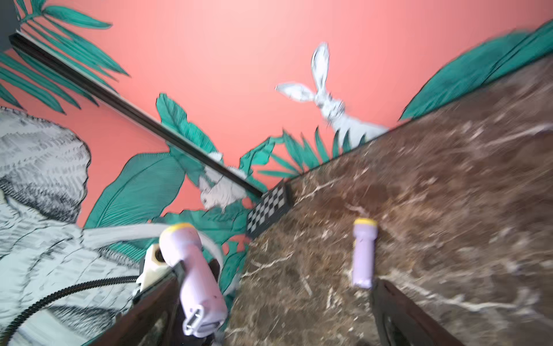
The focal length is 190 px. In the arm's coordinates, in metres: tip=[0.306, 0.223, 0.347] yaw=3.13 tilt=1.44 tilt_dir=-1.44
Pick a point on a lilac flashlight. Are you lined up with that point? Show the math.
Lilac flashlight: pixel (365, 231)
Where the gripper would land, going straight down: below the image
Offset right in the image ≈ -0.044 m
Offset up in the image ≈ 0.210 m
Image right, in the arm's axes = (cos(yaw), sin(yaw)) = (cos(3.13), sin(3.13)) = (-1.000, 0.012)
Image up, in the arm's axes = (-sin(yaw), cos(yaw)) = (-0.012, -1.000)
Move = offset right * image right + offset up * image up = -0.044 * (-1.000, 0.012) + 0.210 * (-0.012, -1.000) = (0.041, -0.211) m
Goal = tip + move = (0.306, 0.223) + (0.041, -0.211) = (0.347, 0.012) m
Length of the move = sqrt(0.041^2 + (-0.211)^2) = 0.215 m
Lined up (within 0.02 m)? 0.215 >= 0.02, so no
